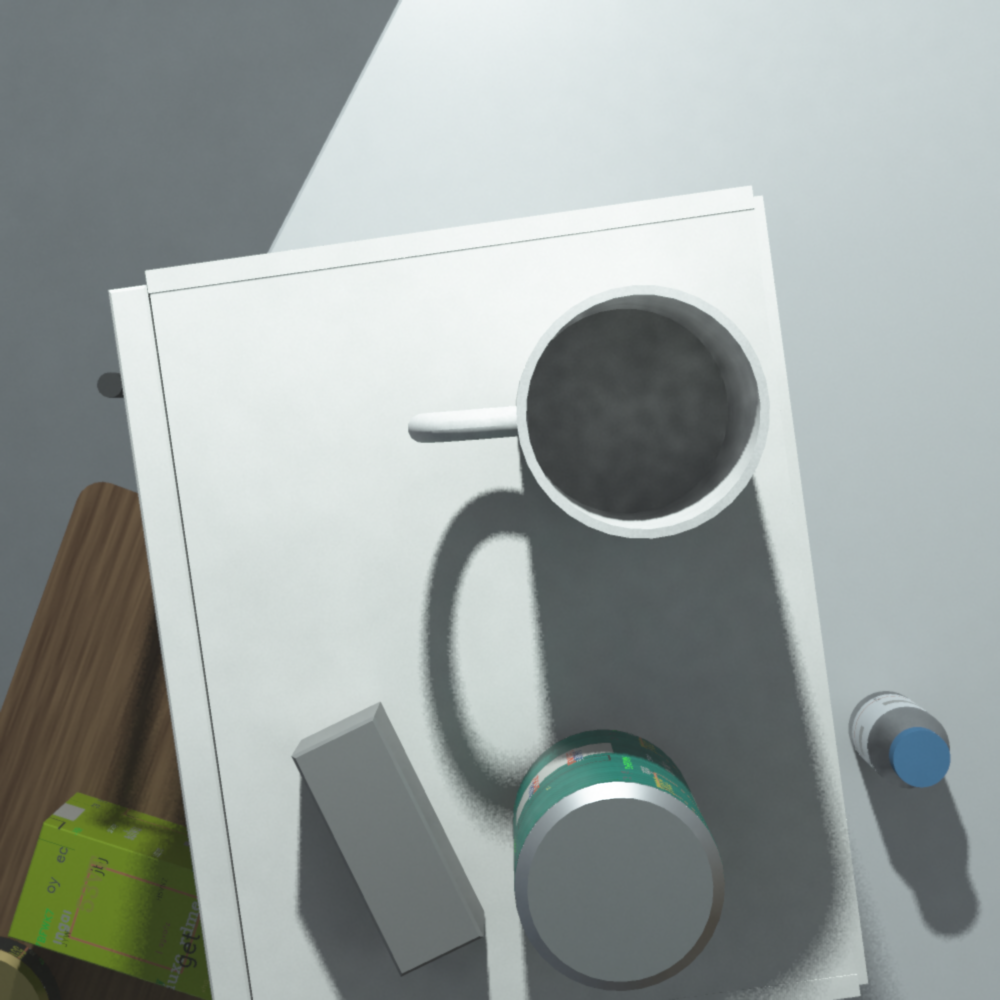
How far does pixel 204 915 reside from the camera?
814mm

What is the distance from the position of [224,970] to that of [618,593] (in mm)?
201

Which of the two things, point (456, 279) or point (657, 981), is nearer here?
point (657, 981)

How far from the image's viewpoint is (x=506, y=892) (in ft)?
2.67

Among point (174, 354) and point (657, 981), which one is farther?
point (174, 354)

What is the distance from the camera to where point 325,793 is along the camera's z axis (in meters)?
0.77

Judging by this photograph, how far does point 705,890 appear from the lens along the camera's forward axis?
0.69 m

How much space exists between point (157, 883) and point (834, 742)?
49.3 centimetres

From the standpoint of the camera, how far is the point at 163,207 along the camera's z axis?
1.87m

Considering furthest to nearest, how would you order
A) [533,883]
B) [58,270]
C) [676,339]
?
[58,270], [676,339], [533,883]

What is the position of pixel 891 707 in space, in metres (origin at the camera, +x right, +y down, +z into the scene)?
(0.214, 0.113, 1.210)

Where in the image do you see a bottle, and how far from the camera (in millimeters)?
(900,740), 1160 millimeters

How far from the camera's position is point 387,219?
4.134 feet

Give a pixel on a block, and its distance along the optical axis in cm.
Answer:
[390, 839], 77.2 cm

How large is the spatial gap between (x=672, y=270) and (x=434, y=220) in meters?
0.47

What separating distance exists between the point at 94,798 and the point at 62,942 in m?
0.11

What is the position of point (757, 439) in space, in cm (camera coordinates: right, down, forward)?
(8.1, -1.9, 70.0)

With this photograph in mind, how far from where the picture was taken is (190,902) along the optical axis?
1181mm

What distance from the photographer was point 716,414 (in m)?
0.80
